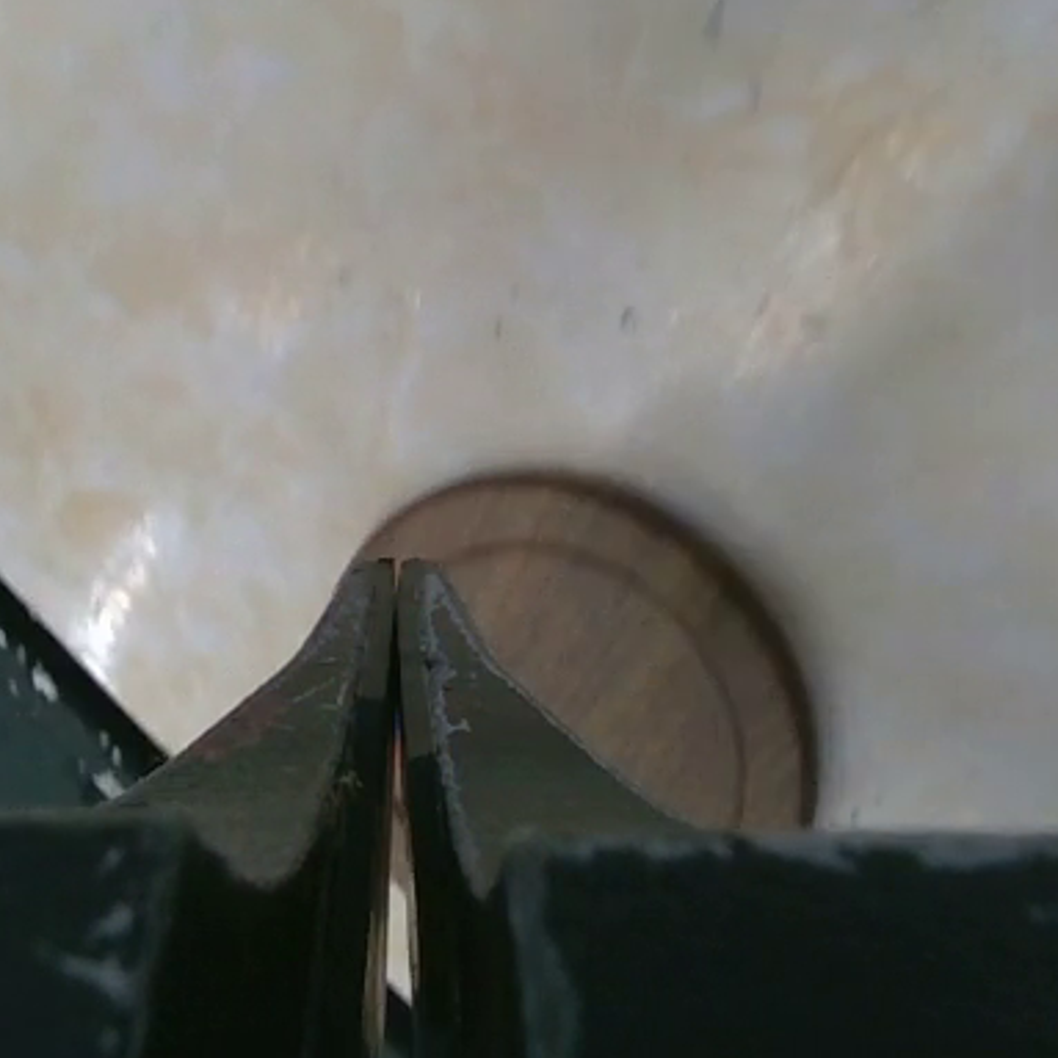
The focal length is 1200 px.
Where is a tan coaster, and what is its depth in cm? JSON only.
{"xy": [622, 617], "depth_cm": 19.5}
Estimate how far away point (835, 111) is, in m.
0.172
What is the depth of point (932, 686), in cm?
17.8
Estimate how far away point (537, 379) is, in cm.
19.9
